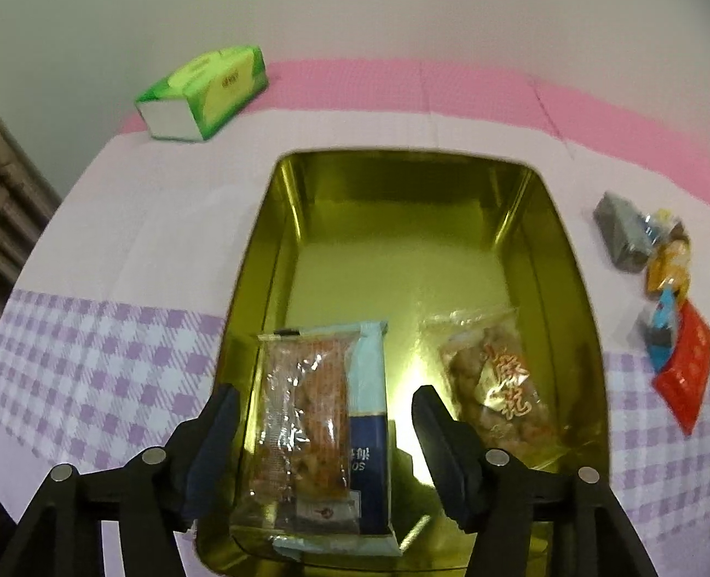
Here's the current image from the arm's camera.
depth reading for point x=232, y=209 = 248mm.
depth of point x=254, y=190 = 259mm.
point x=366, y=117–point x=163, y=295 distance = 253mm.
